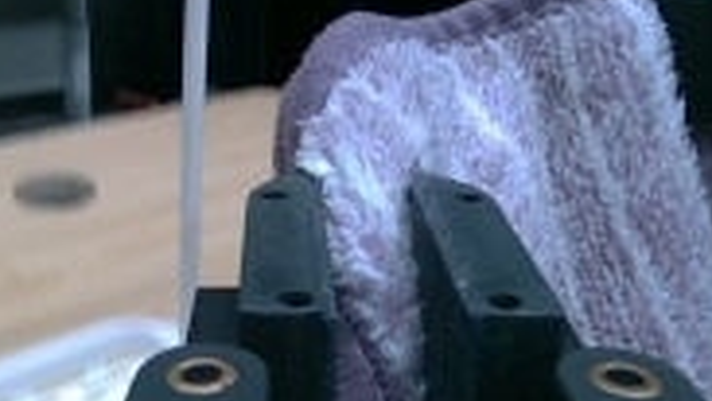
**The spot at column 79, row 387 vs the spot at column 340, row 134: is the first one farther from the camera?**
Yes.

**More than 60 centimeters between the camera and the spot at column 196, row 122?**
No.

**How far is the spot at column 25, row 391 from where the picture was taken (cm)?**
About 31.9 centimeters.

**Order the spot at column 68, row 200 and the spot at column 694, row 149 by distance to the camera: which is closest?**
The spot at column 694, row 149.

**Roughly how far is the spot at column 68, row 200 from the spot at column 79, row 387 in the actual scene (cm)?**
About 19.4 centimeters.

